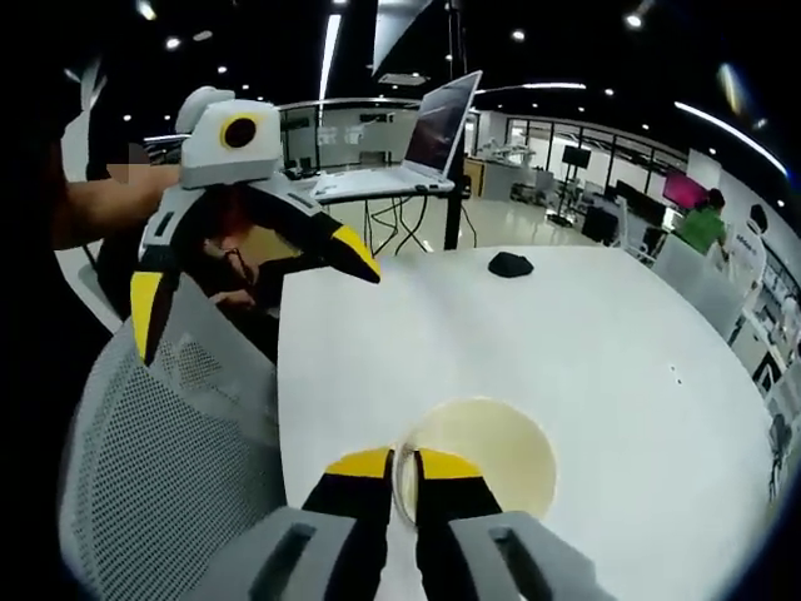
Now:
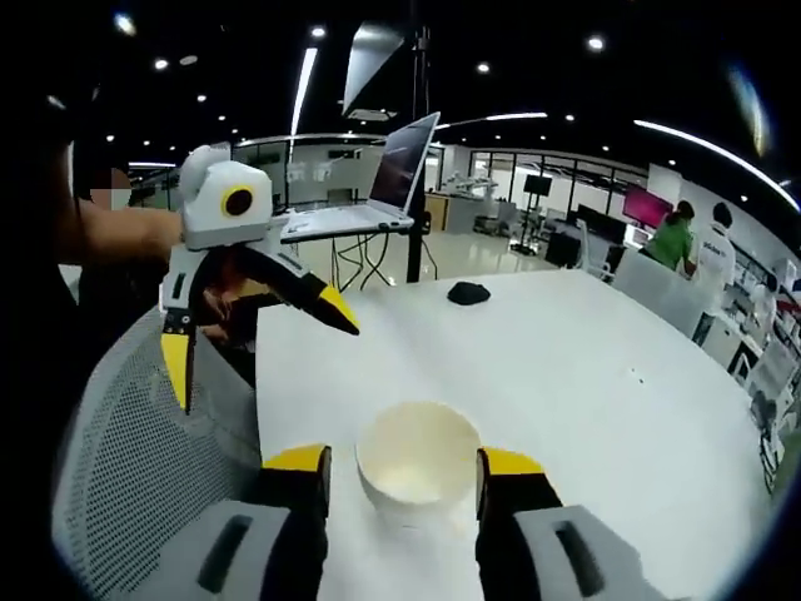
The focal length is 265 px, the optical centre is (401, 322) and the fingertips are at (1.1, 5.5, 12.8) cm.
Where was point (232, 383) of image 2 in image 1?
[248, 357]
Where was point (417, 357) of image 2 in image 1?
[455, 333]
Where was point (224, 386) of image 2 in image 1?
[241, 362]
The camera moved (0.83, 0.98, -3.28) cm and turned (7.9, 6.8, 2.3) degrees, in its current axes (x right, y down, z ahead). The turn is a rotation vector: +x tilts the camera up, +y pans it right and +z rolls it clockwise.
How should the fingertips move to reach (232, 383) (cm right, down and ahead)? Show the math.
In image 1: (248, 357)
Lens distortion: too large to triangulate
Depth by eye ≈ 27.7 cm
Right of the camera ≈ -21.2 cm
Down from the camera ≈ 7.7 cm
From the fingertips = (right, down, depth) - fingertips = (-21.2, 7.7, 27.7) - (1.1, 5.5, 12.8) = (-22.3, 2.2, 14.9) cm
Would closing now pinch that exact spot? no
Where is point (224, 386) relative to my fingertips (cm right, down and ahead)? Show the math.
In image 1: (241, 362)
Lens distortion: too large to triangulate
Depth by eye ≈ 26.1 cm
Right of the camera ≈ -21.3 cm
Down from the camera ≈ 7.7 cm
From the fingertips = (right, down, depth) - fingertips = (-21.3, 7.7, 26.1) - (1.1, 5.5, 12.8) = (-22.4, 2.2, 13.3) cm
Would closing now pinch that exact spot? no
